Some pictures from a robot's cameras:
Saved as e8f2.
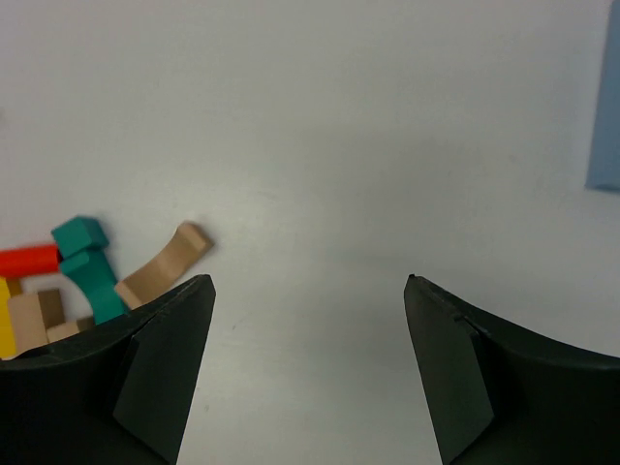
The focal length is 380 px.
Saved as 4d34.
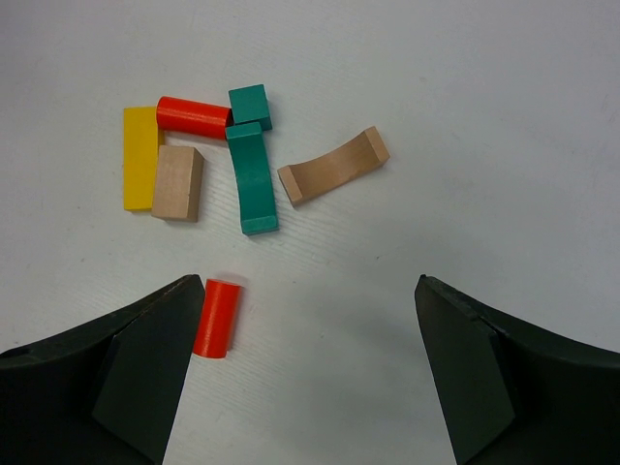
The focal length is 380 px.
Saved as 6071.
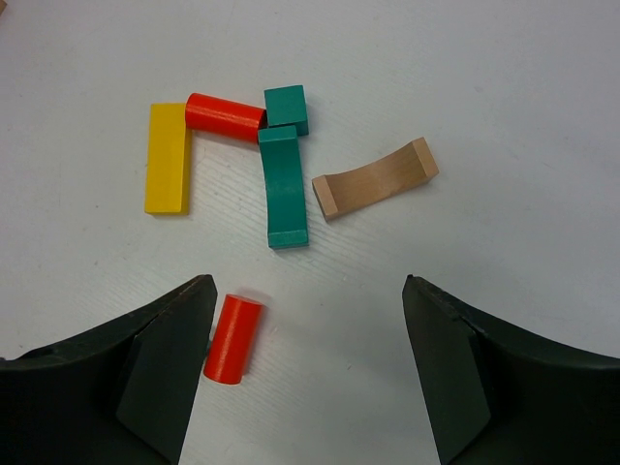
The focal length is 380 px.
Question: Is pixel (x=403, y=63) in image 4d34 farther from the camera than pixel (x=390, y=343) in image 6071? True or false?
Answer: True.

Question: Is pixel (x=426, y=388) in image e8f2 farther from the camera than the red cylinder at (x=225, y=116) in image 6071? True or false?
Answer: False.

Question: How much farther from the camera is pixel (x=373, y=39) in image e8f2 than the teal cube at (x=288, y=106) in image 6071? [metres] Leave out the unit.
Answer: 0.073

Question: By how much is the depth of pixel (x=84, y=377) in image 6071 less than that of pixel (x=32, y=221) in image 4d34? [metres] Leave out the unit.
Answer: 0.212

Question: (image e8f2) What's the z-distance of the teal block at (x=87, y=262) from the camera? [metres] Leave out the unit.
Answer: 0.284

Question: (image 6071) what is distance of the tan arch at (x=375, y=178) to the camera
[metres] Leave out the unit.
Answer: 0.248

